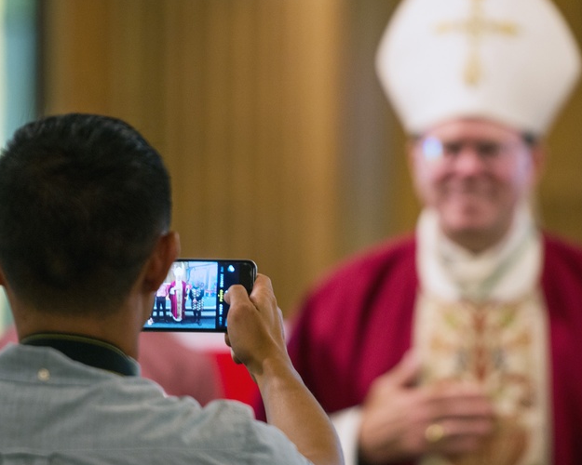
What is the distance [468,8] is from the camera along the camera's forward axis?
6844mm

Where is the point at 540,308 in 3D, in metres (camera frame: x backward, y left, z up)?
(-6.49, -0.65, -0.20)

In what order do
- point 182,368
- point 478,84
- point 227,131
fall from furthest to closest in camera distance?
point 227,131, point 478,84, point 182,368

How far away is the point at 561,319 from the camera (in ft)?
21.1

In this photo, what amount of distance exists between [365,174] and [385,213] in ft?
0.89

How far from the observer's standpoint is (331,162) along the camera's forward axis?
9677 mm

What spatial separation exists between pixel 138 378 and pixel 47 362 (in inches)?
4.2

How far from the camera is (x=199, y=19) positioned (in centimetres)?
988

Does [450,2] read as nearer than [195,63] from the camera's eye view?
Yes

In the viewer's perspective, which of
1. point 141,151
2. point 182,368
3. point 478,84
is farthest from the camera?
point 478,84

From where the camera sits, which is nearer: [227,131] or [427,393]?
[427,393]

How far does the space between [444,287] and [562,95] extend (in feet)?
2.47

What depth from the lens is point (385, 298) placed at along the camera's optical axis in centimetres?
652

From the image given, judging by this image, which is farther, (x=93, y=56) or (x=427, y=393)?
(x=93, y=56)

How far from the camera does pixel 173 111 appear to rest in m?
9.92

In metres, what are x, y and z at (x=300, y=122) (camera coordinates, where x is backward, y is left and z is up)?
(-9.76, -0.04, 0.43)

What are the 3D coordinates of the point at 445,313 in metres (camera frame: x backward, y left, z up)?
(-6.45, -0.40, -0.21)

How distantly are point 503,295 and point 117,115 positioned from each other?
3796 mm

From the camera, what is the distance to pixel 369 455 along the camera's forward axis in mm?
5980

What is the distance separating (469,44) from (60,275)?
4.51m

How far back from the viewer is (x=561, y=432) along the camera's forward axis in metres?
6.09

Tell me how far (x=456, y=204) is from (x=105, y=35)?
419cm

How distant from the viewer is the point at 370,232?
10.5 metres
